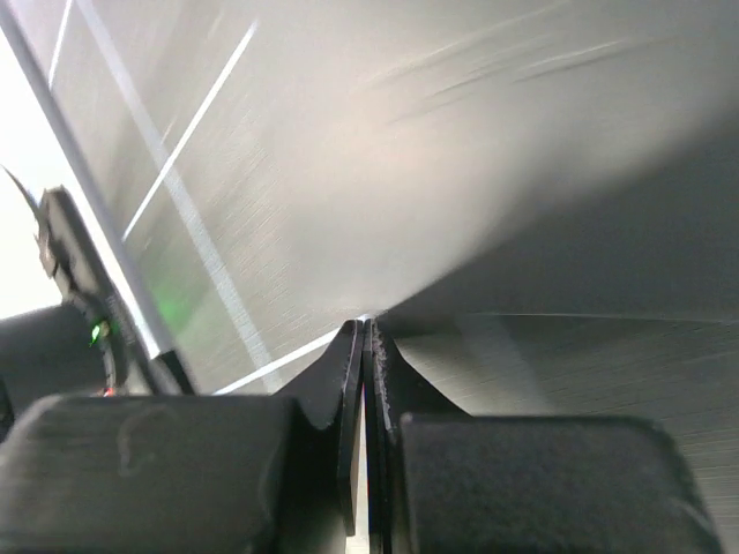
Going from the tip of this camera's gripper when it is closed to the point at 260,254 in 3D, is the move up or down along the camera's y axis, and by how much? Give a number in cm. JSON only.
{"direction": "up", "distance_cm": 2.7}

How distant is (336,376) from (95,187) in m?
0.24

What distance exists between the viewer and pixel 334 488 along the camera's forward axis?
0.06 m

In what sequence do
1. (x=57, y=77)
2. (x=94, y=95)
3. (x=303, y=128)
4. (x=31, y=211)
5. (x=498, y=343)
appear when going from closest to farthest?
(x=498, y=343) < (x=303, y=128) < (x=94, y=95) < (x=57, y=77) < (x=31, y=211)

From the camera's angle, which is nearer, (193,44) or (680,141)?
(680,141)

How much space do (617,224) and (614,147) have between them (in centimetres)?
1.7

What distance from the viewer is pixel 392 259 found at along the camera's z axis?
0.14 m

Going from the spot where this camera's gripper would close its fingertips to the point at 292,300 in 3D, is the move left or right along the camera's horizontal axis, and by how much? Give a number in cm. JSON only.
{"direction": "left", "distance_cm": 2.8}

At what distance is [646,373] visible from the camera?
10.3cm

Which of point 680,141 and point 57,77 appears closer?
point 680,141

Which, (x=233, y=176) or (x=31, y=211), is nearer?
(x=233, y=176)

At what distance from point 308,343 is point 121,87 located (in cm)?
15.5

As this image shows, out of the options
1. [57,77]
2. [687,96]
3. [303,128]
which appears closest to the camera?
[687,96]

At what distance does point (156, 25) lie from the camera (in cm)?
18.4

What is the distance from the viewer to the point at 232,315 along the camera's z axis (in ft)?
0.68

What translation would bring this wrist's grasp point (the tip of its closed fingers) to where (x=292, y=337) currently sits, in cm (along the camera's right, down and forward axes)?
(-2.9, 0.7, 3.3)

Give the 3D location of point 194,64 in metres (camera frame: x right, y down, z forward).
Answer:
(-0.069, -0.083, 0.175)

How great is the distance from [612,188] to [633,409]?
0.173 feet

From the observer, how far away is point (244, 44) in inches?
6.11

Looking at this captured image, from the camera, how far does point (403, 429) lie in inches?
1.31

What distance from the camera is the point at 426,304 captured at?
137 millimetres

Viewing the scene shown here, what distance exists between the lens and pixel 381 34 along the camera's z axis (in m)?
0.12

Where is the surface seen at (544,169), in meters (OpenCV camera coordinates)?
(0.041, -0.025, 0.105)

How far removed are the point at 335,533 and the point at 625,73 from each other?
0.10m

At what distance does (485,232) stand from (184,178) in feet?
0.47

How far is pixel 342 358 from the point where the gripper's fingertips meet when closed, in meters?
0.04

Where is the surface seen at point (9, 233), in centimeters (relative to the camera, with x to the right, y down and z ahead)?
(-29.6, -3.5, 36.6)
